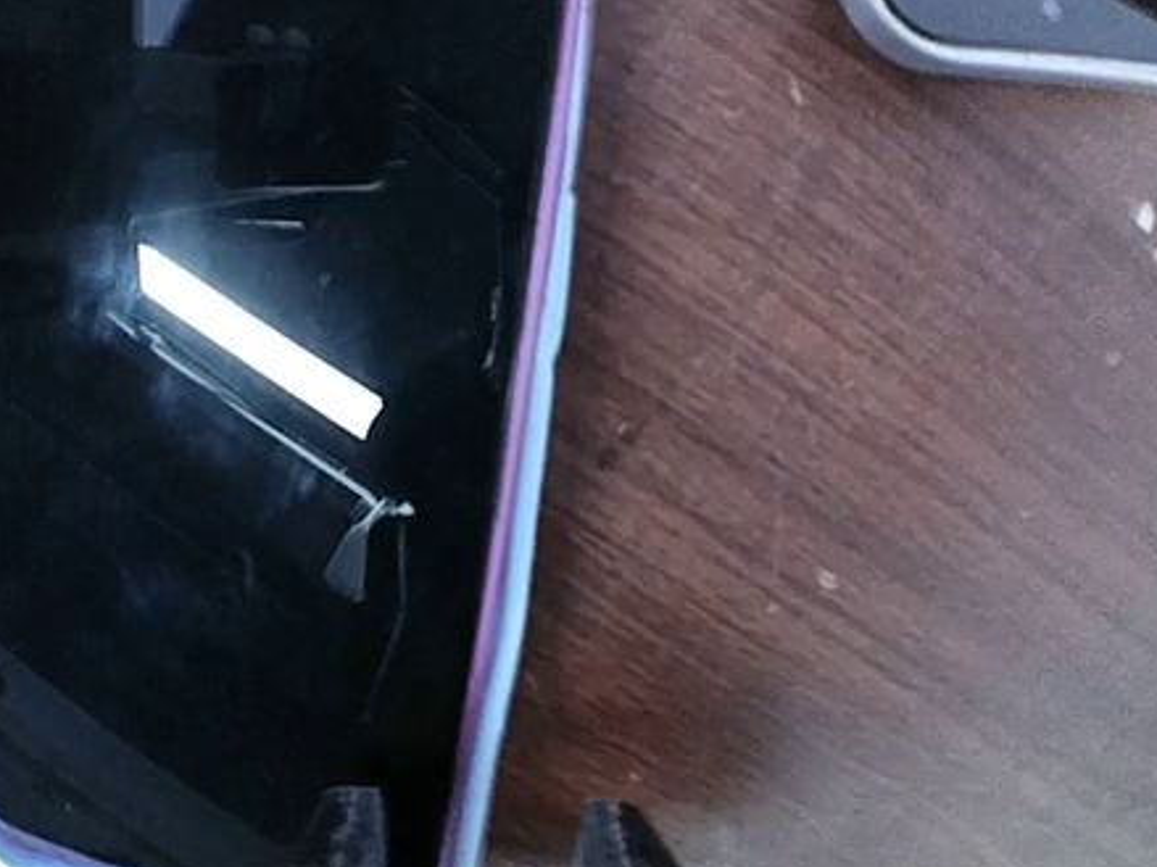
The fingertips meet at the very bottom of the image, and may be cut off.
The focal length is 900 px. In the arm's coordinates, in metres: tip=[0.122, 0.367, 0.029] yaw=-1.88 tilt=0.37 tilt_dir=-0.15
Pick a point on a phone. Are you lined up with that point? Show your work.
Phone: at (246, 217)
Going straight down, the gripper lands at: (483, 826)
Gap right in the picture ≈ -0.023 m
Gap up in the picture ≈ 0.071 m
Picture right, in the arm's axes = (cos(yaw), sin(yaw)) = (cos(-1.88), sin(-1.88)) = (-0.304, -0.953)
Picture up, in the arm's axes = (-sin(yaw), cos(yaw)) = (0.953, -0.304)
Move = gap right × picture right + gap up × picture up = -0.023 × (-0.304, -0.953) + 0.071 × (0.953, -0.304) = (0.075, 0.000) m
New position = tip + move = (0.122, 0.367) + (0.075, 0.000) = (0.197, 0.367) m
Length of the move = √(0.075² + 0.000²) = 0.075 m
Lined up (within 0.02 m)? 0.075 ≥ 0.02, so no
